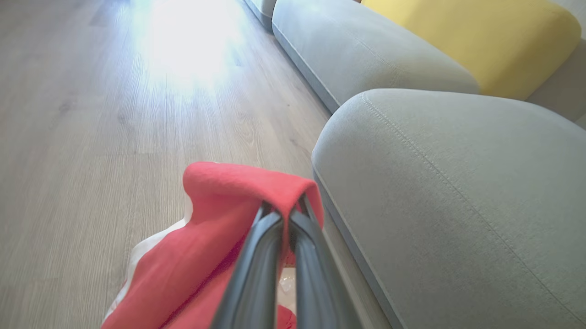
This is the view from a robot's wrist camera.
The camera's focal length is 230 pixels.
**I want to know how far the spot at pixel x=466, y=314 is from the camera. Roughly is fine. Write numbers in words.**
twenty-eight centimetres

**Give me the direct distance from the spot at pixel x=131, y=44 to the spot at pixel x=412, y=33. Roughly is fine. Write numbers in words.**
one hundred thirty-eight centimetres

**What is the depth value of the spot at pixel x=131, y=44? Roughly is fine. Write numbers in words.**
one hundred centimetres

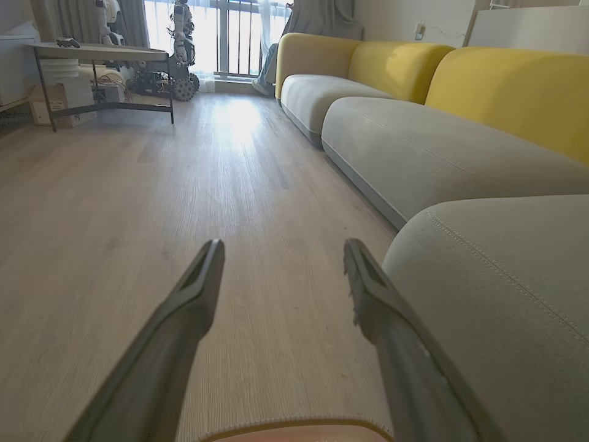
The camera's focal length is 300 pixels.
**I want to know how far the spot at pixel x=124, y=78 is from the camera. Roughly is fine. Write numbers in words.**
two hundred fifty-nine centimetres

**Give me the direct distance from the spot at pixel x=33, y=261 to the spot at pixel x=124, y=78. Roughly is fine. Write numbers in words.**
two hundred forty-two centimetres

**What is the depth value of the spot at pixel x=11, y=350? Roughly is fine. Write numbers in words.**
fifty-seven centimetres

